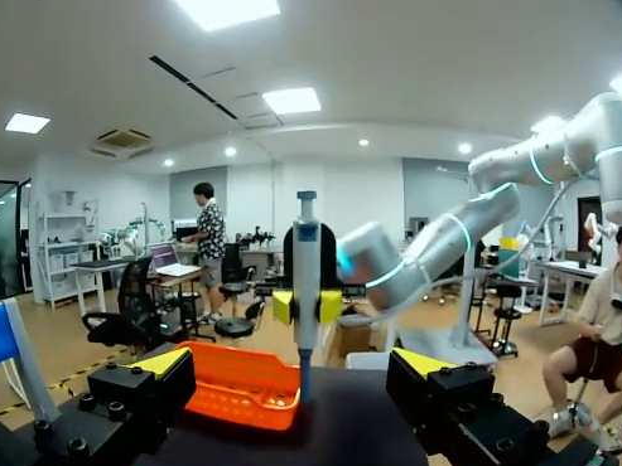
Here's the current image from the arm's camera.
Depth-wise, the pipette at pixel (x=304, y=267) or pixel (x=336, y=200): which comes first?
the pipette at pixel (x=304, y=267)
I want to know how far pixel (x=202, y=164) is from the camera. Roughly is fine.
5.3 metres
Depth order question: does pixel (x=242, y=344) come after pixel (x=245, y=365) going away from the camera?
yes
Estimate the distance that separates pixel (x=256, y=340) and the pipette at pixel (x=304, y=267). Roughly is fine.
2.5 metres
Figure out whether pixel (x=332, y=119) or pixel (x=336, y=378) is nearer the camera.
pixel (x=336, y=378)
